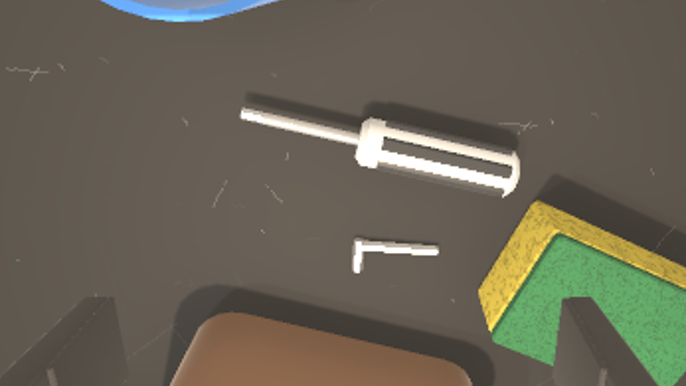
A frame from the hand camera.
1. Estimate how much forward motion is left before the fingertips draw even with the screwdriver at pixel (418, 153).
5.0 inches
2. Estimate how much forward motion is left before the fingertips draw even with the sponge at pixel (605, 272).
4.4 inches
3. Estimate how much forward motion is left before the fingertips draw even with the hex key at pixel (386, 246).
5.7 inches
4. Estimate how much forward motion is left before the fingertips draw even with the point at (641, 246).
6.0 inches
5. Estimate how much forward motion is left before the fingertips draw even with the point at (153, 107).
5.8 inches
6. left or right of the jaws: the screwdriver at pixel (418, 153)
right
